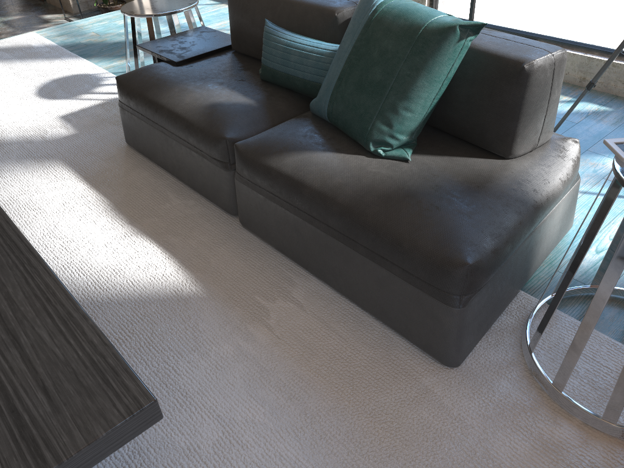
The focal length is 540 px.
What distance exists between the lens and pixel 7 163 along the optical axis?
2687 mm

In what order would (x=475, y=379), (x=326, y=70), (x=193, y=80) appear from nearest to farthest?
(x=475, y=379) → (x=326, y=70) → (x=193, y=80)

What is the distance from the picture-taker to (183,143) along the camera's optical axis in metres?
2.24

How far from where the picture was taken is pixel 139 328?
171 cm

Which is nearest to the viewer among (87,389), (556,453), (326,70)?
(87,389)

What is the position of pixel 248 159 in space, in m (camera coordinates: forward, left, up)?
(1.90, 0.22, 0.26)

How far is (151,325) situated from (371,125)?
944 millimetres

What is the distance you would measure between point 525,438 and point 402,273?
1.68 feet

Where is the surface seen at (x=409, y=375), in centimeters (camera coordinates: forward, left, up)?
(152, -27, -40)

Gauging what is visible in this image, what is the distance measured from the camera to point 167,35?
429cm

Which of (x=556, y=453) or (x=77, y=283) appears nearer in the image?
(x=556, y=453)

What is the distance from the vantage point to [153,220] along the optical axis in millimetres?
2204

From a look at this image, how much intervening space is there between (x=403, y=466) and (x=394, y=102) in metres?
1.04

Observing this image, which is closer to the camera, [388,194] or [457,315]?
[457,315]

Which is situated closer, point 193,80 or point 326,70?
point 326,70

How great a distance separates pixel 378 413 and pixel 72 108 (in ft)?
8.78

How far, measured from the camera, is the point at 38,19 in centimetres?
669

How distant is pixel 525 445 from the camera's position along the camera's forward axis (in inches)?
52.4

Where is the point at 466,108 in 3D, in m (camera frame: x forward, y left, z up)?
(1.74, -0.50, 0.40)

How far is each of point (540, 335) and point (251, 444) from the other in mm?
821

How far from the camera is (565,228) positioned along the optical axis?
1.91 meters

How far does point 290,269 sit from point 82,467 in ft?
3.22

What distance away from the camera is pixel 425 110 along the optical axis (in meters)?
1.69
